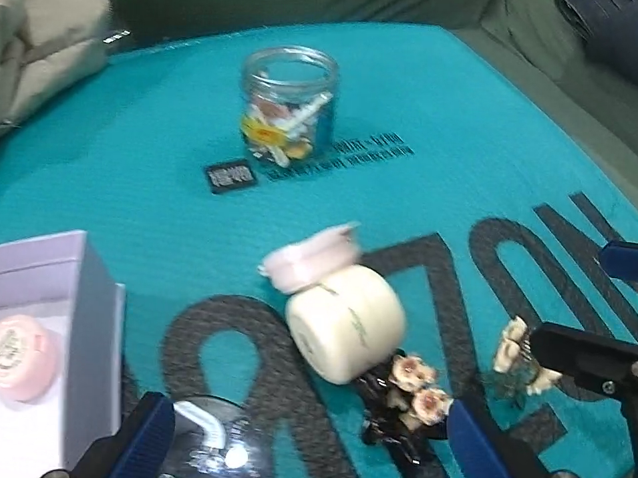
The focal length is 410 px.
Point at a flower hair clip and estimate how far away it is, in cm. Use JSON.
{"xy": [406, 402], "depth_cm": 18.9}
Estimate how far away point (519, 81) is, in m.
0.51
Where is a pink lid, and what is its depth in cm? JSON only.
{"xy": [312, 259], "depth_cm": 21.1}
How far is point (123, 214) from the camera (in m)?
0.28
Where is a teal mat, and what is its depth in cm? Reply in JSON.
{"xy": [459, 135], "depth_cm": 37.2}
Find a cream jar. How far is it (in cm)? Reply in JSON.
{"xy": [349, 322], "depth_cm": 19.1}
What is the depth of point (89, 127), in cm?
34.6
